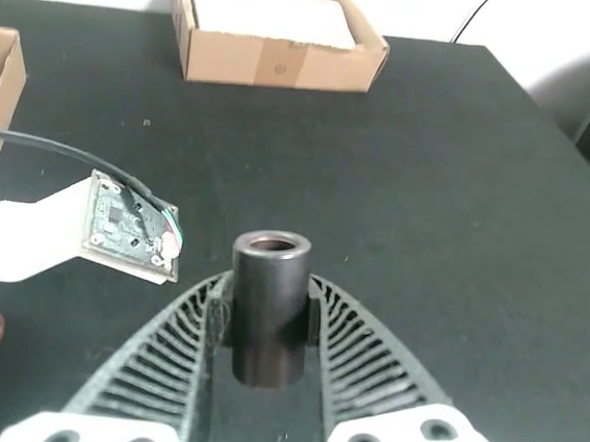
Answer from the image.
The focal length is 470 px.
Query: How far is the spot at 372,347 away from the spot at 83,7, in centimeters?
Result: 46.8 cm
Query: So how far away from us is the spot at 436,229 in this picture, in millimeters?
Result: 390 mm
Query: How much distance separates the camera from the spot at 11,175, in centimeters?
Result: 30.8 cm
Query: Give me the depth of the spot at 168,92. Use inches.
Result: 15.8 in
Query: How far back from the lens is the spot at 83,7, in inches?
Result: 17.5 in
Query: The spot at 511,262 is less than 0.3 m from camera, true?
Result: no
